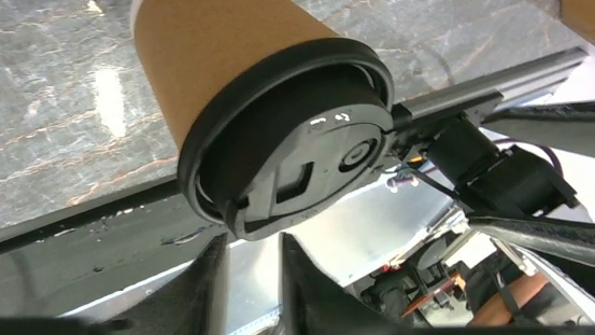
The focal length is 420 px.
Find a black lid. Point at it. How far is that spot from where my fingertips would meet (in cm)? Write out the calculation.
Where the fingertips would meet: at (252, 241), depth ~ 14.9 cm
Black lid: at (264, 163), depth ~ 12.8 cm
Ahead = object depth - fingertip depth = 12.8 - 14.9 = -2.1 cm
Right of the fingertips ~ 0.4 cm
Down from the fingertips ~ -2.6 cm
Straight-line distance = sqrt(ahead**2 + right**2 + down**2) = sqrt((-2.1)**2 + 0.4**2 + (-2.6)**2) = 3.4 cm
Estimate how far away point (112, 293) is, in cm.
38.3
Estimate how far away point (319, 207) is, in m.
0.183
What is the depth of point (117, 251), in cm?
33.5
